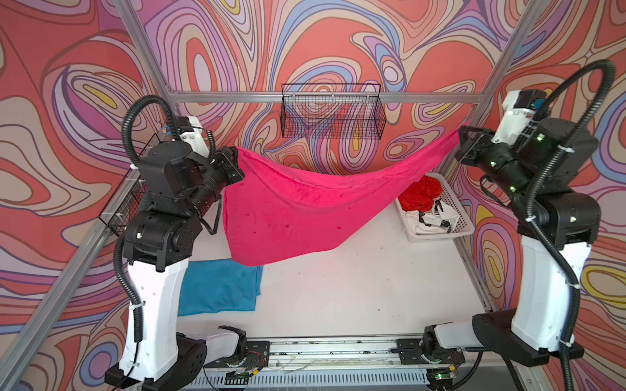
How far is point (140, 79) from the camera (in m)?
0.794
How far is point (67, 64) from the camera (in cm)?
55.0
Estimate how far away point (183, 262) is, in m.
0.362
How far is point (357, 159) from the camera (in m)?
1.187
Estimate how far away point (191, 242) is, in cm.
36.4
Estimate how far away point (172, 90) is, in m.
0.901
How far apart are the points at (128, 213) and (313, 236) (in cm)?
58.5
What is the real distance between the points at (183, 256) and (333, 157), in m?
0.920
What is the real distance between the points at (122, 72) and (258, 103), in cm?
43.0
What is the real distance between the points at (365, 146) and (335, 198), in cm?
52.7
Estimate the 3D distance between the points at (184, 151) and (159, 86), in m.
0.734
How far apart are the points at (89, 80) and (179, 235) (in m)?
0.595
